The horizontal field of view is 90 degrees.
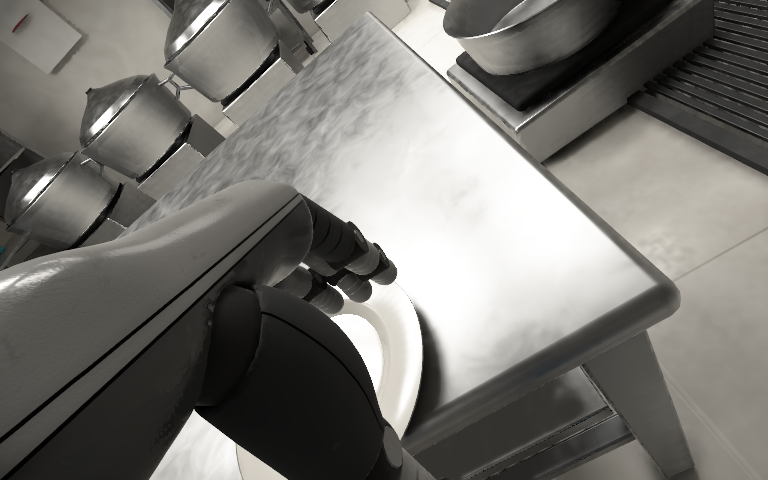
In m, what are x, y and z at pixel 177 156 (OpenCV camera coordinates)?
(-1.935, -0.782, 3.607)

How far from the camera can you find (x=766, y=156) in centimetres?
106.4

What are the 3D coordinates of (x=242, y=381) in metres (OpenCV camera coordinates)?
(-0.035, 0.035, 0.094)

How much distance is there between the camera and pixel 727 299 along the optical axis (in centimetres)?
97.0

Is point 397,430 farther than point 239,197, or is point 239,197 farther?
point 397,430

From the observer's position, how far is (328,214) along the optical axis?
20.0cm

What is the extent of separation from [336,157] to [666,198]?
1077mm

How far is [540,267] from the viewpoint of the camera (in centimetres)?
35.6

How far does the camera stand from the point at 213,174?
3.692 feet

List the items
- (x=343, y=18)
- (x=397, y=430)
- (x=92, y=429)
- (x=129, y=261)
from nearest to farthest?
1. (x=92, y=429)
2. (x=129, y=261)
3. (x=397, y=430)
4. (x=343, y=18)

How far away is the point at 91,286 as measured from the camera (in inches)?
2.96

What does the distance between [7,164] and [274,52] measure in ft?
9.353

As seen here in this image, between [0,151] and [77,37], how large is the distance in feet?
4.935

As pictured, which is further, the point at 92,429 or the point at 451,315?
the point at 451,315

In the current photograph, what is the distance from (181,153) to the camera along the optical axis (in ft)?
11.804

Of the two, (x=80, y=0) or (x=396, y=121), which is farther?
(x=80, y=0)

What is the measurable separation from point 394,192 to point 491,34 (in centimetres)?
108.5

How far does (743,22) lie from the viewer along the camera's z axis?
1.328 m

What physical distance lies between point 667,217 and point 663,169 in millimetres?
192

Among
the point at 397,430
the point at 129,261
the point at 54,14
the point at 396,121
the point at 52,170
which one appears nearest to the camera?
the point at 129,261

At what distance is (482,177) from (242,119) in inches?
134.84

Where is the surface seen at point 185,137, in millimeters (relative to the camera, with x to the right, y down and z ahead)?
(-1890, -976, 3665)

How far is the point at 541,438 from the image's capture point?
731mm
